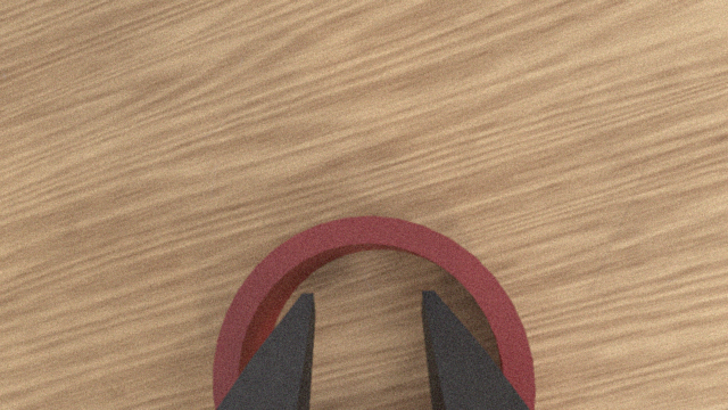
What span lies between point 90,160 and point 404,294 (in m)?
0.130

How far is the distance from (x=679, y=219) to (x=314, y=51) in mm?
132

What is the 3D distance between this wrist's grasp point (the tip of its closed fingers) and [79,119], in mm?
140

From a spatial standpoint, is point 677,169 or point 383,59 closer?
point 677,169

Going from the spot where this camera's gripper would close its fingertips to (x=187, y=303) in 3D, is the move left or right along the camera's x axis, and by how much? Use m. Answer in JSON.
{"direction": "left", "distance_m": 0.063}

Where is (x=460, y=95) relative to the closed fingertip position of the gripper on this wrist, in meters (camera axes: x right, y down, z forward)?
(0.031, -0.064, 0.032)

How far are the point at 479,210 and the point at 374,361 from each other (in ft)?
0.195

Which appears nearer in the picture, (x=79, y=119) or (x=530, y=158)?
(x=530, y=158)

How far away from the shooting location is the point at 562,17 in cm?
18.7

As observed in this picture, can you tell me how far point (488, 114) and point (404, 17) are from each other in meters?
0.046

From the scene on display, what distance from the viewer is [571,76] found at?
0.184 metres

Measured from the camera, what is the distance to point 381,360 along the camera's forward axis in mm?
181

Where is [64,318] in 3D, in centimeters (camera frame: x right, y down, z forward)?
(-11.0, 4.1, 20.6)

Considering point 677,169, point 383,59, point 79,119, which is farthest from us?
point 79,119

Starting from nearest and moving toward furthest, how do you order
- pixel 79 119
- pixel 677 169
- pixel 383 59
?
pixel 677 169 < pixel 383 59 < pixel 79 119

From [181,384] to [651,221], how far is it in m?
0.162

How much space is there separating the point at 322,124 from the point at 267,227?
0.133 ft

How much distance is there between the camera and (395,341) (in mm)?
181

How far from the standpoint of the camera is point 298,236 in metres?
0.168

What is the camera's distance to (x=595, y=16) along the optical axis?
0.608 ft

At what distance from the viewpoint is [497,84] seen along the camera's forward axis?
0.617ft

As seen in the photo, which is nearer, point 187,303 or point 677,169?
point 677,169

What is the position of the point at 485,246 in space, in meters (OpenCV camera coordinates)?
(0.039, 0.013, 0.181)

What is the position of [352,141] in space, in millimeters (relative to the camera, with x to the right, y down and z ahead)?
(-4, -22, 195)

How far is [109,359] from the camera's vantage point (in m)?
0.200

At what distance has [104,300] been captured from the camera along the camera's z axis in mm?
204
